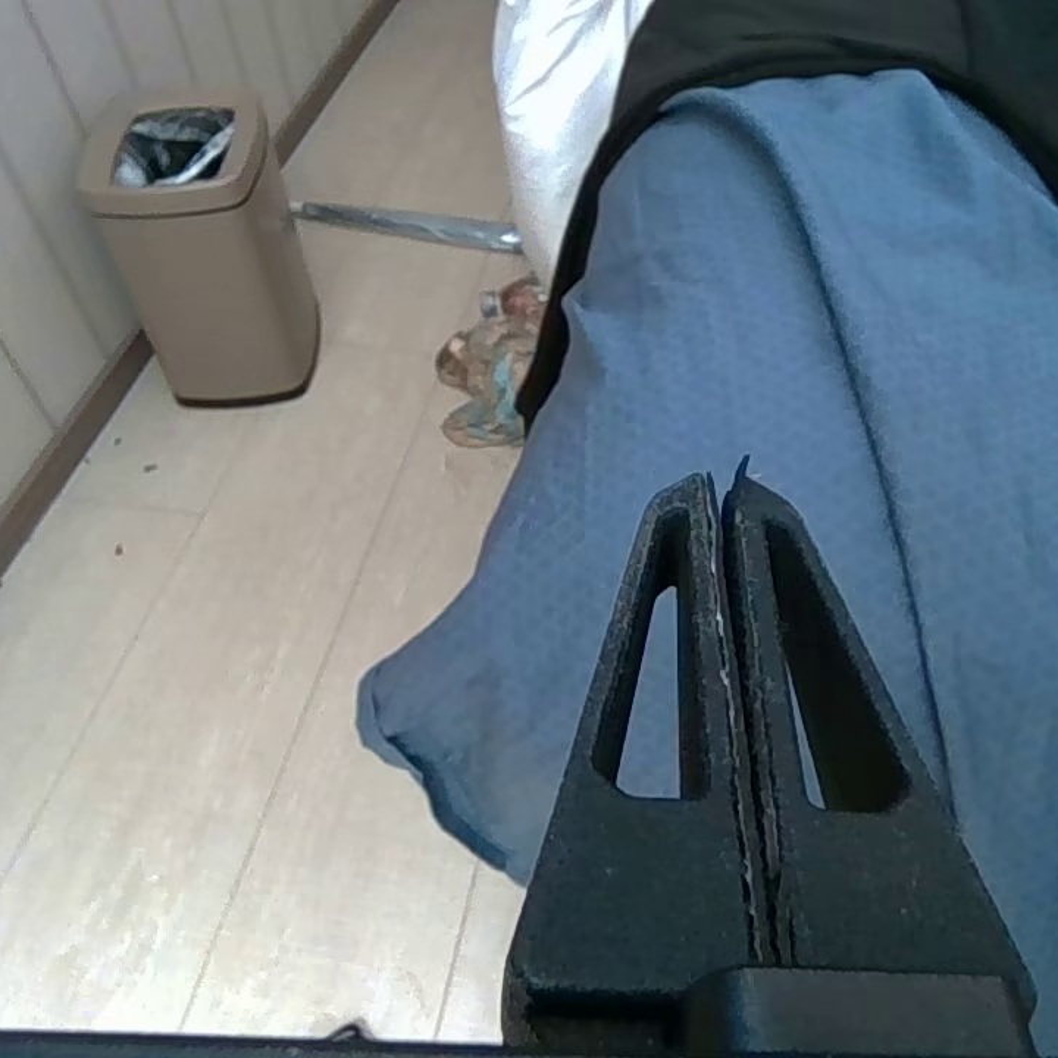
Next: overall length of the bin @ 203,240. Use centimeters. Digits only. 37.1
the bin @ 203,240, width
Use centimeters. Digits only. 19.9
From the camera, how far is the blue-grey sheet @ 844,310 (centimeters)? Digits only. 39.0
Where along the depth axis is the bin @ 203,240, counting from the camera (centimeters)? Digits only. 103.9
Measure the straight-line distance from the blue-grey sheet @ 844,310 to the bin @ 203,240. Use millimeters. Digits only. 884
